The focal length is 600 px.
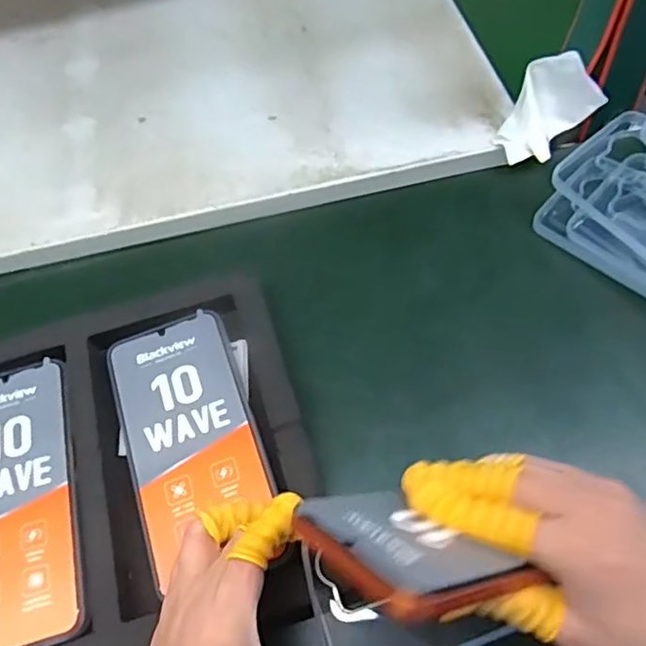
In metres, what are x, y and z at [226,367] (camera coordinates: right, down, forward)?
(-0.062, 0.029, 0.388)

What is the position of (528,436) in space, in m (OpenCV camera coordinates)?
(0.130, 0.072, 0.375)

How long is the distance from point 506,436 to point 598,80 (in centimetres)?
27.2

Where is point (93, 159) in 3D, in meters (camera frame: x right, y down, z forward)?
(-0.193, -0.137, 0.508)

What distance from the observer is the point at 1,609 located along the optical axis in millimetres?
329

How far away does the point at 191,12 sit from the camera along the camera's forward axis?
60.1 centimetres

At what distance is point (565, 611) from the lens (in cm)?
22.4

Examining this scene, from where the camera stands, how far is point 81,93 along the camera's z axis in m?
0.556

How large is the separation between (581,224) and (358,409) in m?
0.214

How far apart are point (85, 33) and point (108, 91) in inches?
3.90

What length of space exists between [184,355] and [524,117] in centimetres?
32.1

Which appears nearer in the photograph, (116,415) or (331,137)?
(116,415)

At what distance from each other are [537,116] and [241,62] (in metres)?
0.268

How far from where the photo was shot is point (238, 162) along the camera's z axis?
0.481 meters

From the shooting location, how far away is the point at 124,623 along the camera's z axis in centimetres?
31.1

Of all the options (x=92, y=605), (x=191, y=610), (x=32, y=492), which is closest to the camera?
(x=191, y=610)

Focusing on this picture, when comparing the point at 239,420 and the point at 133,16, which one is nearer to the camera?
the point at 239,420

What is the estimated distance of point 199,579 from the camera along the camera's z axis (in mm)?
281

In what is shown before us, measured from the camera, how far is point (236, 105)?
0.521m

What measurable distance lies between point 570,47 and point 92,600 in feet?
1.608

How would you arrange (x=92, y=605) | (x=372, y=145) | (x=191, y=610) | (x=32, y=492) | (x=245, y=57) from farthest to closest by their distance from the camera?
(x=245, y=57) > (x=372, y=145) > (x=32, y=492) > (x=92, y=605) > (x=191, y=610)

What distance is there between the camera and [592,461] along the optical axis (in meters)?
0.370
